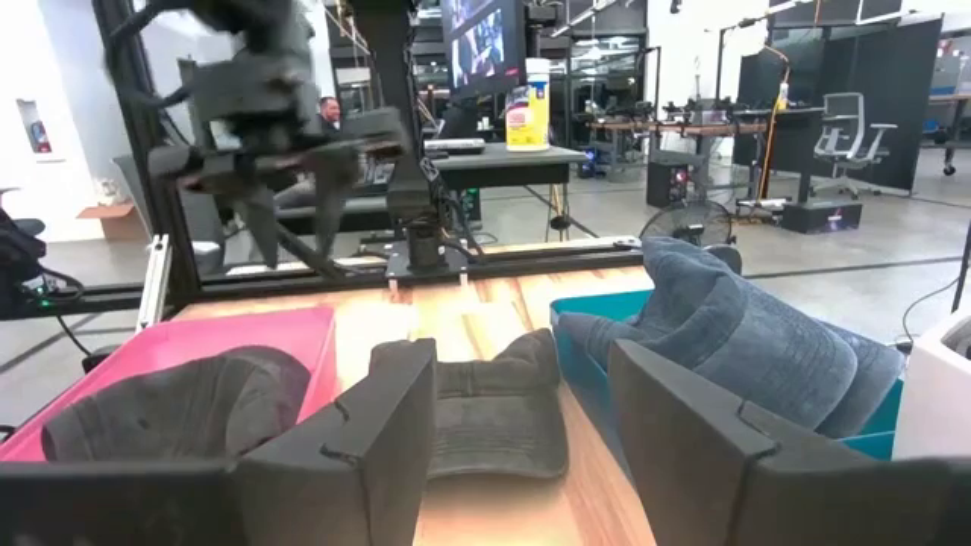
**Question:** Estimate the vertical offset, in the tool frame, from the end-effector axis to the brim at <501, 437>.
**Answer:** 0.165 metres down

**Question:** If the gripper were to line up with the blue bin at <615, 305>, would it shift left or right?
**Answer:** right

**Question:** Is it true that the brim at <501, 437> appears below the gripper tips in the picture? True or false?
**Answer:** true

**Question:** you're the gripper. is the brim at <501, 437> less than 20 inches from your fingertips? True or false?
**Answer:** true

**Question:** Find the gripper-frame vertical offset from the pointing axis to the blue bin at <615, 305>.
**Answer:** 0.144 metres down

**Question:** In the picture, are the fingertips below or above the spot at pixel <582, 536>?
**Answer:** above

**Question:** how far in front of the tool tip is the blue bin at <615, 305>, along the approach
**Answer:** 0.352 metres

